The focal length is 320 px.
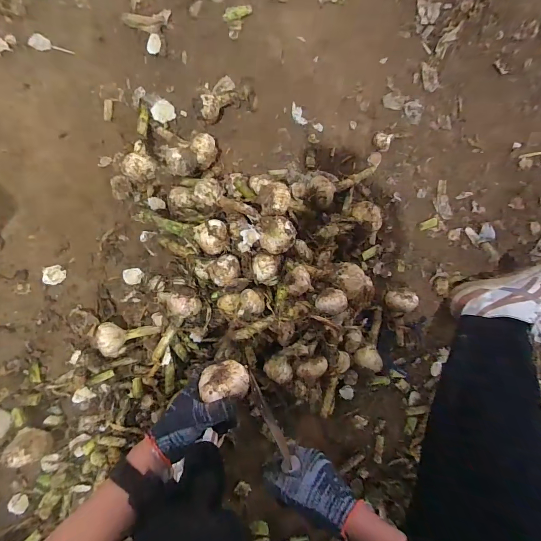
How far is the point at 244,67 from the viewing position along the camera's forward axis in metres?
0.613

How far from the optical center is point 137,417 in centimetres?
56.9

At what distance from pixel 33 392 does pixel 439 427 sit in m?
0.765

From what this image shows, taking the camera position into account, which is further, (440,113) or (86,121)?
(440,113)

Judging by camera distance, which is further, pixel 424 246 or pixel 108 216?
pixel 424 246

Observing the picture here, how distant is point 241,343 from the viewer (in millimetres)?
555

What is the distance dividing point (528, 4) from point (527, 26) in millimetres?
43

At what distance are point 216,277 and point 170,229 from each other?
0.110m

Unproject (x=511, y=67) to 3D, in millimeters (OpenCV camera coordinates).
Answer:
(519, -435, 686)

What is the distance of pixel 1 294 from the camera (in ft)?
1.800

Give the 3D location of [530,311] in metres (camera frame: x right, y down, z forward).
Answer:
(0.466, 0.074, 0.573)

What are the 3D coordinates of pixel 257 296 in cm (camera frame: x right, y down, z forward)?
(-2.2, 4.2, 52.8)

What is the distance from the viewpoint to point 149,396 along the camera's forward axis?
57.4 cm

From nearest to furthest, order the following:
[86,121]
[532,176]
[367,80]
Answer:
[86,121], [367,80], [532,176]

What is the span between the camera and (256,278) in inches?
21.98

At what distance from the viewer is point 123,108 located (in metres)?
0.582

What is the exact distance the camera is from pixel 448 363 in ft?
2.095

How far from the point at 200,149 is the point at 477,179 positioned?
1.910ft

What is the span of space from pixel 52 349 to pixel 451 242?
2.619ft

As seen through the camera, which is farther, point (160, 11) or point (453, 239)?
point (453, 239)

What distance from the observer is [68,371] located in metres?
0.573

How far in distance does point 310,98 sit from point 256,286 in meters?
0.387

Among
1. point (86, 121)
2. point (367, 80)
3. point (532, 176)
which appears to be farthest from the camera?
point (532, 176)
